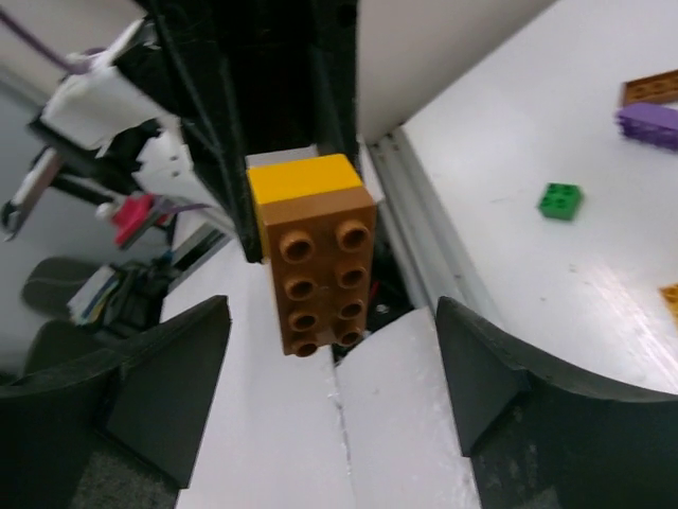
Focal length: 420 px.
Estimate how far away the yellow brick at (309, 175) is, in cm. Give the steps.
Real span ~ 3.1 cm
Endpoints: (251, 188), (352, 167)
Span in the image = sqrt((352 - 251)**2 + (188 - 167)**2) = 103 px
Distance = focal length * real span / span in the image = 420 * 3.1 / 103 = 12.6 cm
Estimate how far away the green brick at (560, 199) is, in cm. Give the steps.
Real span ~ 3.7 cm
Endpoints: (557, 219), (563, 183)
Span in the image = sqrt((563 - 557)**2 + (219 - 183)**2) = 36 px
Distance = focal length * real span / span in the image = 420 * 3.7 / 36 = 43.2 cm
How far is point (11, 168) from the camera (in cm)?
205.2
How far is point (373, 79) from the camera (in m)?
0.690
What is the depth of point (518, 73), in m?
0.577
